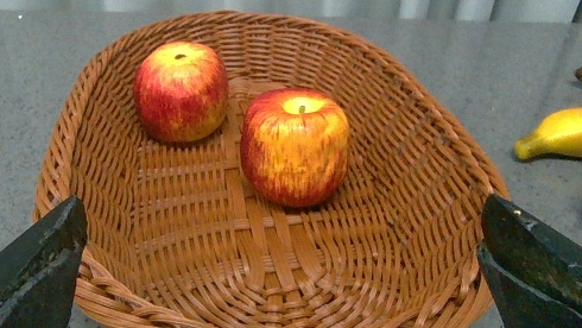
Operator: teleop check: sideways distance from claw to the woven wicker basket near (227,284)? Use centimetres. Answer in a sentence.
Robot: The left-right offset of the woven wicker basket near (227,284) with respect to the end effector is 1.2 cm to the left.
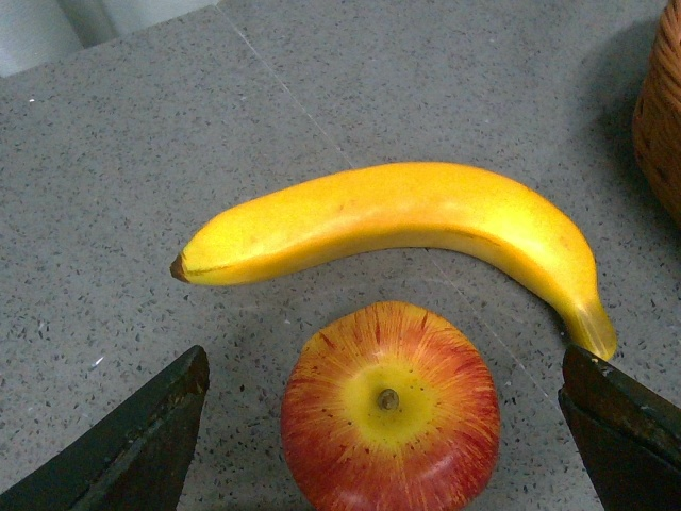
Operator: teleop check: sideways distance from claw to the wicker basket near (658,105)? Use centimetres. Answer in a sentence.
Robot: The left-right offset of the wicker basket near (658,105) with respect to the end effector is 14.4 cm to the right.
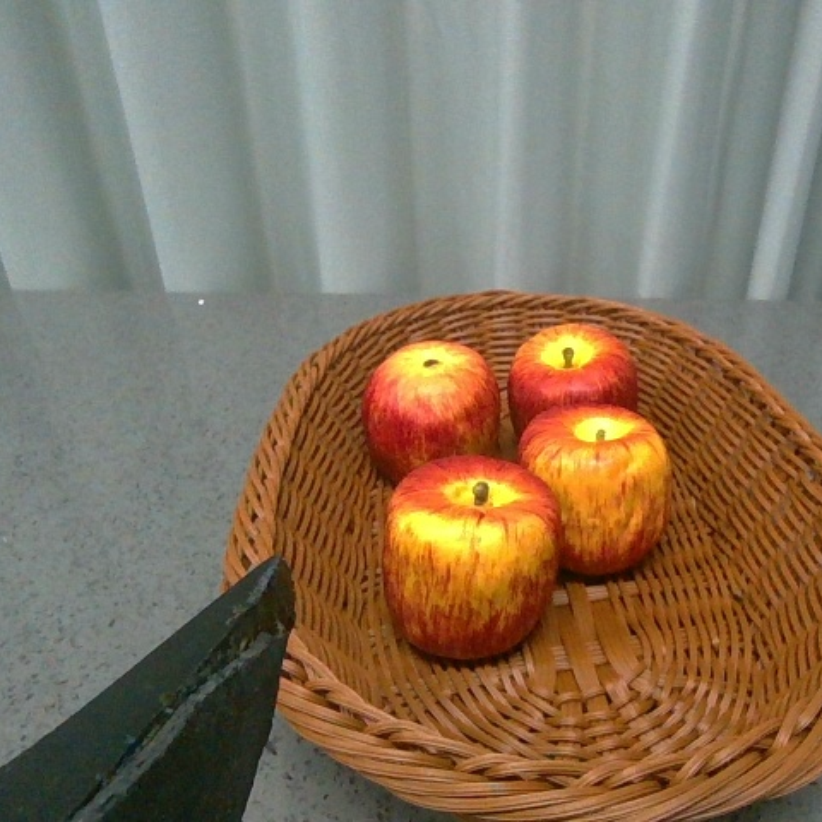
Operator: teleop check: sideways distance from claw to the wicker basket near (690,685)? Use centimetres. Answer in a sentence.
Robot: The left-right offset of the wicker basket near (690,685) with respect to the end effector is 5.8 cm to the right.
